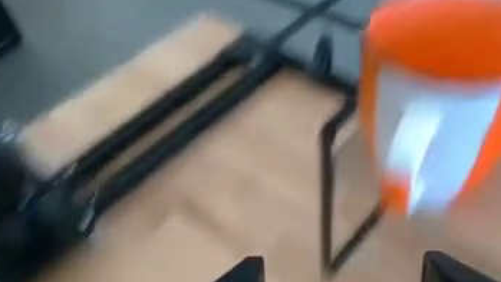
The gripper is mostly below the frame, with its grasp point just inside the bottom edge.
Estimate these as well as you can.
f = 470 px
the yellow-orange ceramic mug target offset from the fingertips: 0.067 m right, 0.044 m up, 0.149 m forward
